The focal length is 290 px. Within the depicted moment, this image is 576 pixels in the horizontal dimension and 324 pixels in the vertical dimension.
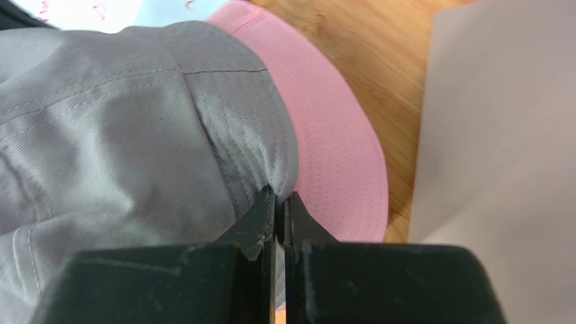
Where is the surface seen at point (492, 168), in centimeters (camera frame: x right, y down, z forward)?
(14.3, 0.6, 19.7)

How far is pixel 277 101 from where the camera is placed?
0.507 ft

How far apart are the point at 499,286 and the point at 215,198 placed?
193 millimetres

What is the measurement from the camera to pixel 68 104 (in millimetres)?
136

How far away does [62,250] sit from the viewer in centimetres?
12.0

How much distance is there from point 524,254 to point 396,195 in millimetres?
91

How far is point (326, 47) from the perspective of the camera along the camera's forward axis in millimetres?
296

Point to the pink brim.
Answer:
(335,159)

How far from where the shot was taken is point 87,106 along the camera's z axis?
13.7cm

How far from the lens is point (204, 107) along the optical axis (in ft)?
0.488

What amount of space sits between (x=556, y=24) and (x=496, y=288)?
174mm

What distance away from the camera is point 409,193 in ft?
0.791

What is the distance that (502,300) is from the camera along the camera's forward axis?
0.188m

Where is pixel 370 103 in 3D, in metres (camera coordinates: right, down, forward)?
(0.079, -0.053, 0.264)

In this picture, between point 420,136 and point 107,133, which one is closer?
point 107,133

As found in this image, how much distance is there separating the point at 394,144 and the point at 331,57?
0.361ft

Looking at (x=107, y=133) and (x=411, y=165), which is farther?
(x=411, y=165)
